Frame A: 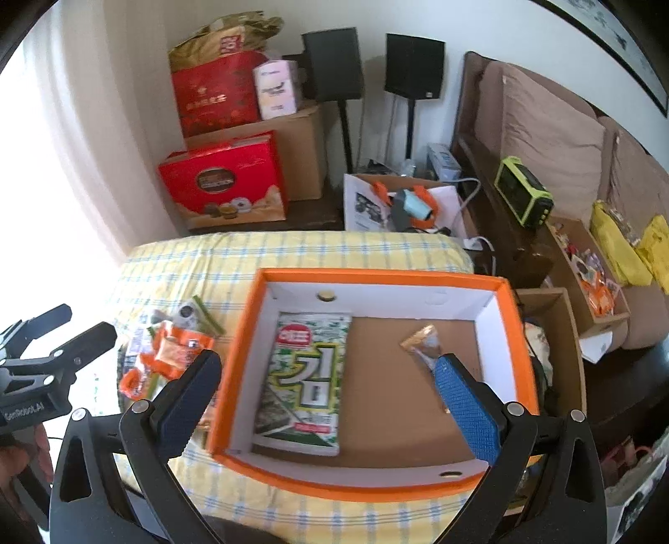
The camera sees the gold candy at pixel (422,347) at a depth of 25 cm.
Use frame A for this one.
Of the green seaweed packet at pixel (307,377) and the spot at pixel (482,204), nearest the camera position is the green seaweed packet at pixel (307,377).
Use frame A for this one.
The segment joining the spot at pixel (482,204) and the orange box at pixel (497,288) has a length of 46 cm.
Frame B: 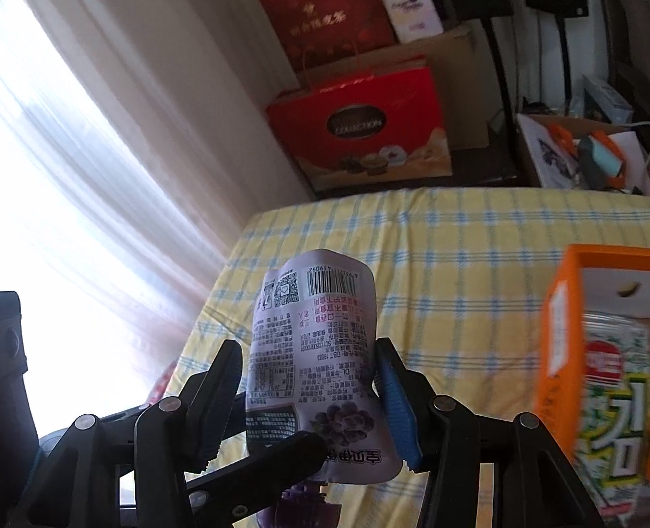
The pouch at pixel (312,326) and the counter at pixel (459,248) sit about 19 cm from each other.
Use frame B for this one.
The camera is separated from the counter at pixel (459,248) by 25 cm.
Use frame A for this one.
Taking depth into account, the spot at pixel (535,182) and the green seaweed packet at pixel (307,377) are 53 cm apart.
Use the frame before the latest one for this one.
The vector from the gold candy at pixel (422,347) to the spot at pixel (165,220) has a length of 63 cm.
